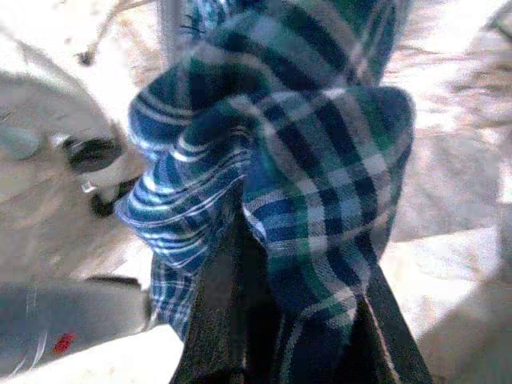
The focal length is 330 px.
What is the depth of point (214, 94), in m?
0.070
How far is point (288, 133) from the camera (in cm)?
5.9
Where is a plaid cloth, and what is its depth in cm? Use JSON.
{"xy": [273, 123], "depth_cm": 6.0}
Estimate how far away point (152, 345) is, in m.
0.709
